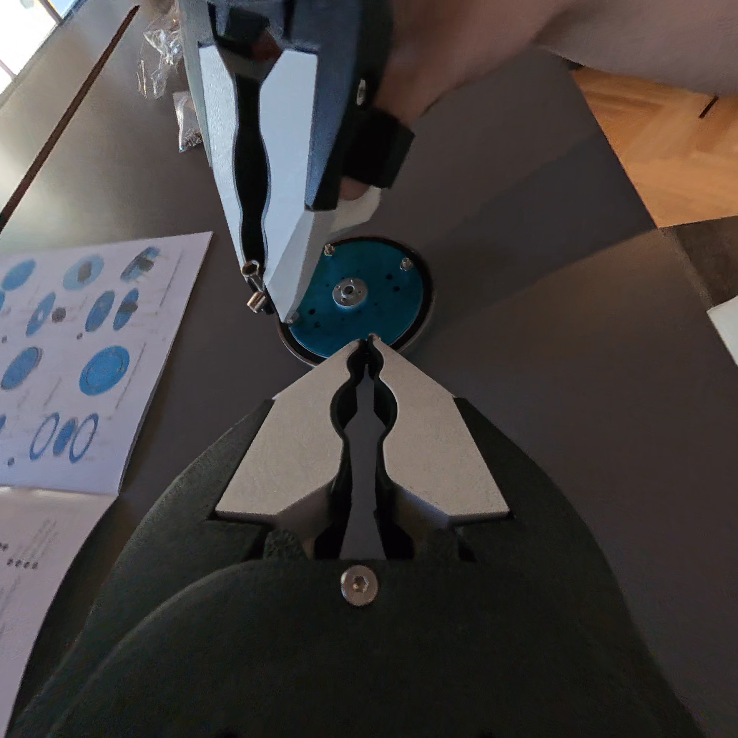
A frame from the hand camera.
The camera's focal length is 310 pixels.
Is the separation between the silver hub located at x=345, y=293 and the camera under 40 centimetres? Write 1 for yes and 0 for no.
1
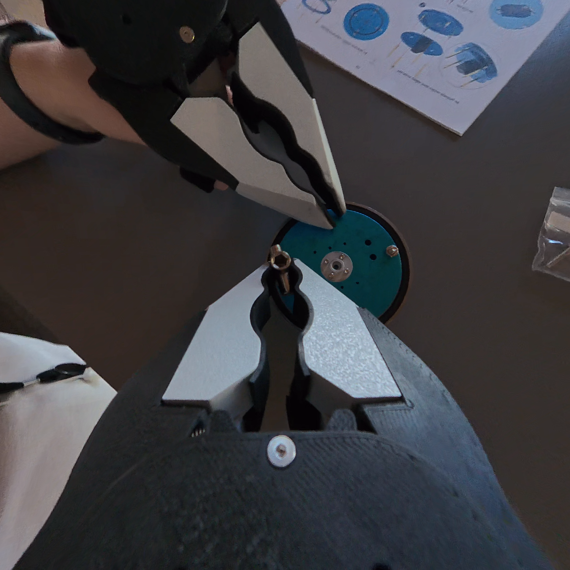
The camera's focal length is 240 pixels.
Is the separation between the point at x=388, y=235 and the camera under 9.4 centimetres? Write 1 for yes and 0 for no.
0
